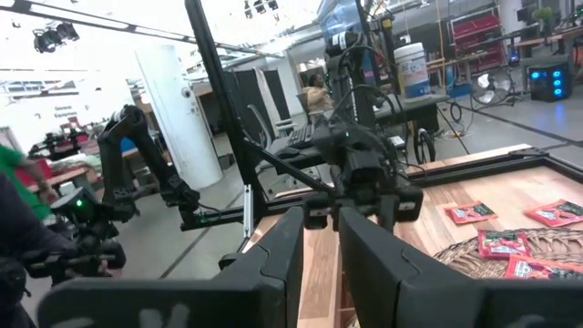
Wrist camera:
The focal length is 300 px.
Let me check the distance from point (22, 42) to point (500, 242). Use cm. 516.8
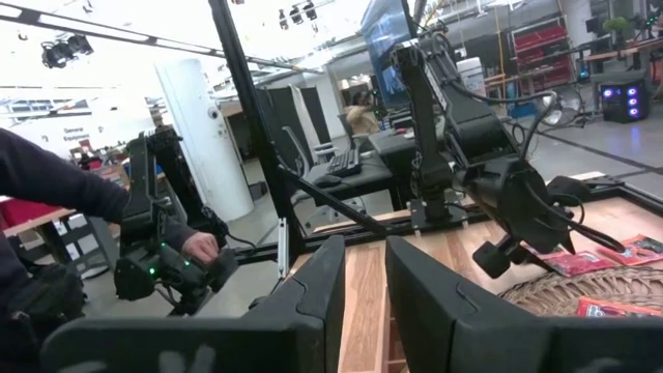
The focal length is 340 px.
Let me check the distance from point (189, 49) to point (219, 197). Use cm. 182.9
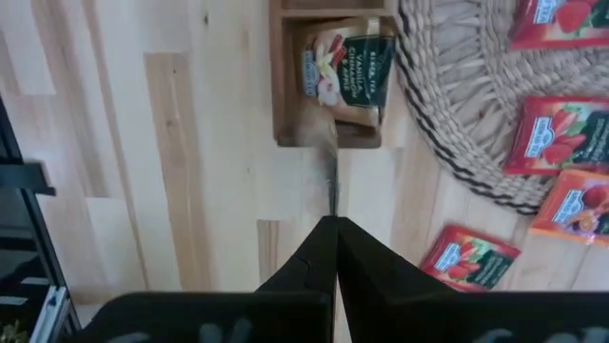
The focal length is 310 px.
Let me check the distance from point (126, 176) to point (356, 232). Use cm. 27.9
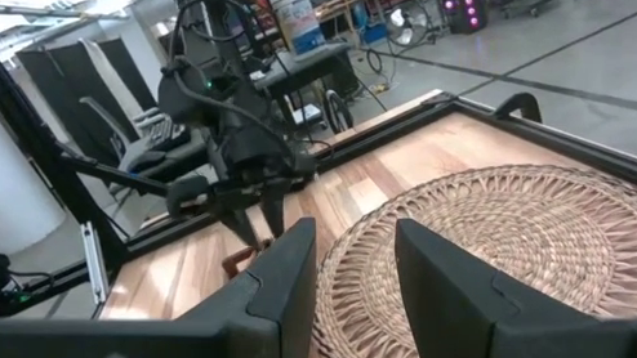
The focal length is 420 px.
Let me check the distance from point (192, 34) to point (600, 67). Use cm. 326.7
